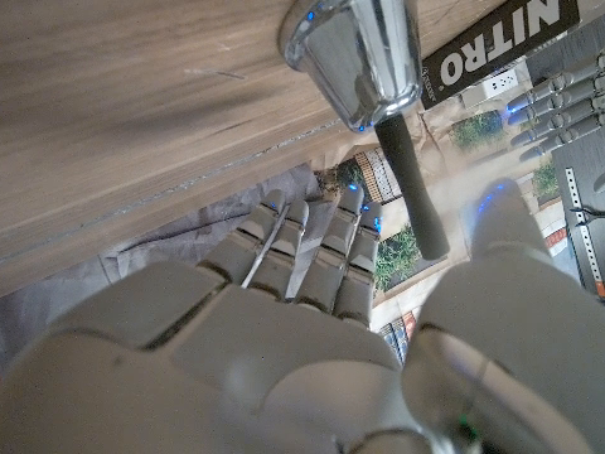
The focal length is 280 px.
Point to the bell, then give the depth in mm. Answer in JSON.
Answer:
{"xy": [357, 57], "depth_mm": 117}

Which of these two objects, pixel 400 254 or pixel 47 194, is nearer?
pixel 47 194

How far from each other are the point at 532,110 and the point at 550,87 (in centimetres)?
3.0

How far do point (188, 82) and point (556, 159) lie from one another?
2267 mm

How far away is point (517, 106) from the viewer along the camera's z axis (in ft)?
1.157

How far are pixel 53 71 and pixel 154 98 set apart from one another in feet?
0.137

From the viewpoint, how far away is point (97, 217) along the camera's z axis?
0.297 m

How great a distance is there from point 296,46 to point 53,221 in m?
0.238

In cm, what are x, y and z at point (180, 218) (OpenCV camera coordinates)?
(-22.7, -1.3, 56.6)

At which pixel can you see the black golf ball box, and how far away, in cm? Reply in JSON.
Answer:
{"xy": [502, 39], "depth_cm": 22.5}

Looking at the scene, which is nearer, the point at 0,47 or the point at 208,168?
the point at 0,47

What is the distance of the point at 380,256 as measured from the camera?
654 mm

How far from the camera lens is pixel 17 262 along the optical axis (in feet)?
1.070

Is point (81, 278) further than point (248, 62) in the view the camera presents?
Yes

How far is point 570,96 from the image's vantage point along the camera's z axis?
319mm

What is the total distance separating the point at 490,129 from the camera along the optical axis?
77.8 centimetres

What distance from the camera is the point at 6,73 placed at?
95 mm

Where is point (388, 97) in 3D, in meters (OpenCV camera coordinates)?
(0.039, -0.053, 0.125)

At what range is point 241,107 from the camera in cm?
19.3
